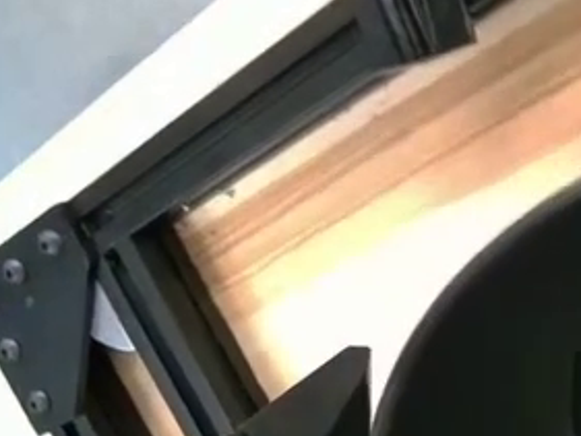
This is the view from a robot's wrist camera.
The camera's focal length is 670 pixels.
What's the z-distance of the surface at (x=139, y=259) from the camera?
Around 22 cm.
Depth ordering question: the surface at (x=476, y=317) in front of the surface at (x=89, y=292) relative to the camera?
Yes.
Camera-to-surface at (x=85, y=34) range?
Around 142 cm.
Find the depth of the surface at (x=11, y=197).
Around 26 cm.
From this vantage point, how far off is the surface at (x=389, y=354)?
Around 20 cm.
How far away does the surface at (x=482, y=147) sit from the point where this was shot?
Around 18 cm.
